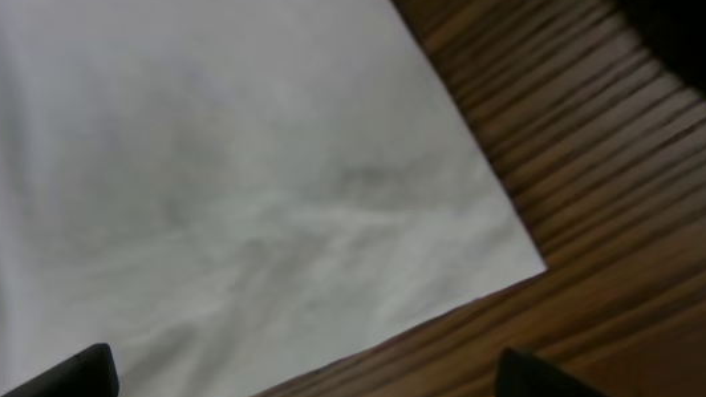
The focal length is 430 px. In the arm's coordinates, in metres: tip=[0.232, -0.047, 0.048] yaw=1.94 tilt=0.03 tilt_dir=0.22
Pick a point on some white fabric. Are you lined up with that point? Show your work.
White fabric: at (201, 191)
Spot straight below the gripper: (317, 229)
Gap right in the picture: about -0.040 m
Gap up in the picture: about 0.014 m
Picture right, in the arm's axes = (cos(yaw), sin(yaw)) = (cos(1.94), sin(1.94)) = (-0.361, 0.933)
Picture up, in the arm's axes = (-sin(yaw), cos(yaw)) = (-0.933, -0.361)
Move = gap right * picture right + gap up * picture up = -0.040 * (-0.361, 0.933) + 0.014 * (-0.933, -0.361) = (0.001, -0.042) m
Target = tip + move = (0.232, -0.047) + (0.001, -0.042) = (0.233, -0.089) m
Distance to move = sqrt(0.001^2 + (-0.042)^2) = 0.042 m
Lined up (within 0.02 m)? 0.042 >= 0.02, so no
